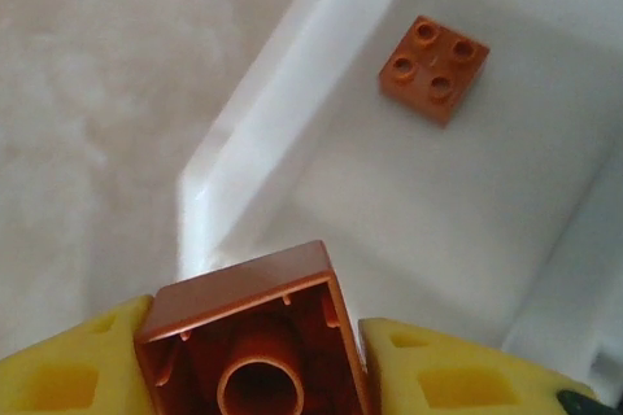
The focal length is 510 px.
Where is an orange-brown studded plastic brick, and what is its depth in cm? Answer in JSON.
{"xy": [432, 68], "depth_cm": 19.8}
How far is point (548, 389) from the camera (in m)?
0.064
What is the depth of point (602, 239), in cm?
14.7
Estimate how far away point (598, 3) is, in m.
0.180
